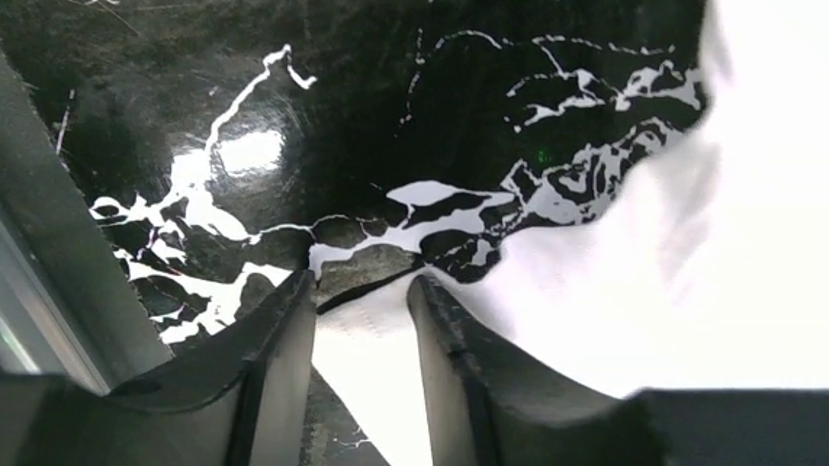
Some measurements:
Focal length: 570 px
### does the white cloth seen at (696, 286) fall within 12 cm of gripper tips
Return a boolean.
true

